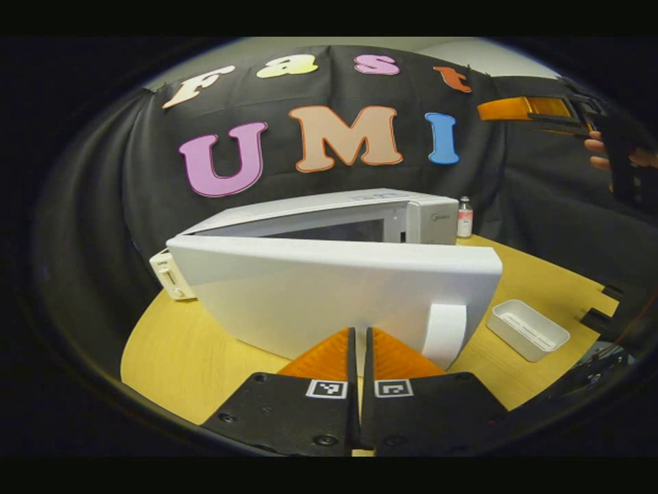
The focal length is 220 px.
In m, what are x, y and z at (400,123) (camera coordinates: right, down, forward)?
(0.230, -0.495, 0.621)

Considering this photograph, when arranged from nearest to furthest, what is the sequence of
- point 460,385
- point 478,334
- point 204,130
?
point 460,385 → point 478,334 → point 204,130

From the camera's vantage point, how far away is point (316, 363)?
3.89 inches

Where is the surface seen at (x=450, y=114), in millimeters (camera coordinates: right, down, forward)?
(429, -579, 584)

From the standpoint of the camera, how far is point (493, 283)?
98mm

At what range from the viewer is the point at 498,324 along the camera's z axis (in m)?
0.258

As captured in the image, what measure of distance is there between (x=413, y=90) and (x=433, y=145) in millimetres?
265

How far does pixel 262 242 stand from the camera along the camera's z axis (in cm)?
16.1

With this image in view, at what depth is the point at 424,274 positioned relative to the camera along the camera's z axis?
111 millimetres

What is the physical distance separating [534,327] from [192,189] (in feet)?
3.187

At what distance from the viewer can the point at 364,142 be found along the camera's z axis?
65.9cm

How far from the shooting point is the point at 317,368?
3.71 inches

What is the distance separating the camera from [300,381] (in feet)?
0.247

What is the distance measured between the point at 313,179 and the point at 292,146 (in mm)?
146

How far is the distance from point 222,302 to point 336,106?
2.364 ft

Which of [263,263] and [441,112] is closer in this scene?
[263,263]

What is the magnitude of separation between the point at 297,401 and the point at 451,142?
888 mm

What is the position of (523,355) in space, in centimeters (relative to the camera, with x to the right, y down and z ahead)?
(28.8, 19.3, 19.2)

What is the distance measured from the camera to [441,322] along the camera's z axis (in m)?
0.111

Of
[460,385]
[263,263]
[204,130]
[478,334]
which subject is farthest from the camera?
[204,130]

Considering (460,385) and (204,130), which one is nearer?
(460,385)

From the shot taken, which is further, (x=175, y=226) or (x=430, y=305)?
(x=175, y=226)

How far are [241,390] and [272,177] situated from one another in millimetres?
694
